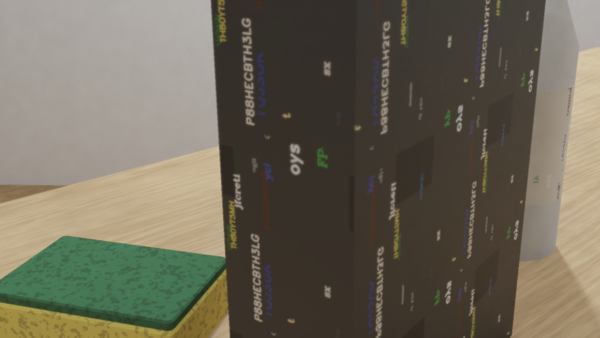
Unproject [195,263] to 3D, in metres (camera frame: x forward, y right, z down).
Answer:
(0.400, -0.059, 0.053)

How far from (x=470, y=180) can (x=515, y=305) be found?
0.505ft

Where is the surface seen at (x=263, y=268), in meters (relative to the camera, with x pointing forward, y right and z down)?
(0.256, -0.013, 0.036)

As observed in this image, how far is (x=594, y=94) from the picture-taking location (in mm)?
882

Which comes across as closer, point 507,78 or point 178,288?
point 507,78

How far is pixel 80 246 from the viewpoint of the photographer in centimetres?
42.2

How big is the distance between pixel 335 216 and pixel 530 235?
27.4 cm

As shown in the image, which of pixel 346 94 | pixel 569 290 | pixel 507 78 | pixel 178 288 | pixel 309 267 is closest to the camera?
pixel 346 94

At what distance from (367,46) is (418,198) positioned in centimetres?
7.2

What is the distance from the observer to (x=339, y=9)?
0.205 metres

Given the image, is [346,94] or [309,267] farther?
[309,267]

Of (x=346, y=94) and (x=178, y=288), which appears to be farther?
(x=178, y=288)

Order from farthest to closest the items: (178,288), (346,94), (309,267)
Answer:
(178,288), (309,267), (346,94)

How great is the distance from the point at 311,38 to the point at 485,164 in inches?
4.90

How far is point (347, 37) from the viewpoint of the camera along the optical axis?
8.12 inches

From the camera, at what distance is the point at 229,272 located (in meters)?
0.268

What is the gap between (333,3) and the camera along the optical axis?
206mm

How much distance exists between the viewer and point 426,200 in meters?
0.264

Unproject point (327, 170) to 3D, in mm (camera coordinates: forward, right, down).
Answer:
(225, 9, 1)

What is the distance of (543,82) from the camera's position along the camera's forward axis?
42.8 centimetres

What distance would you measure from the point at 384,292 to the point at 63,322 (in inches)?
7.54

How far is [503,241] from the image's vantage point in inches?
13.59

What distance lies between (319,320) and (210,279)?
148mm
